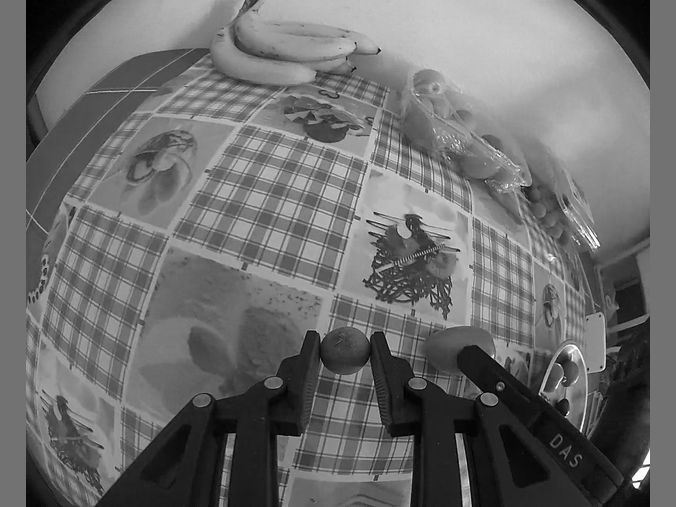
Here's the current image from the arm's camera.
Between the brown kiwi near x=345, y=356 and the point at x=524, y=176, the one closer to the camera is the brown kiwi near x=345, y=356.
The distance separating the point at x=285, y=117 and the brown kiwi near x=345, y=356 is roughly 0.220 meters.
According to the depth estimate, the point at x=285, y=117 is 0.195 meters from the camera.
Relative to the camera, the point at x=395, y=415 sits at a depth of 0.067 meters.
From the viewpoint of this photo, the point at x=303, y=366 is 0.091 meters away.
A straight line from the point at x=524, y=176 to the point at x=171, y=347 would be 0.382 meters long.
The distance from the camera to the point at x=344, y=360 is 0.111 meters.
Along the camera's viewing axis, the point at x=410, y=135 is 0.224 meters out.
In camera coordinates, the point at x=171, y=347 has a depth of 0.117 meters.
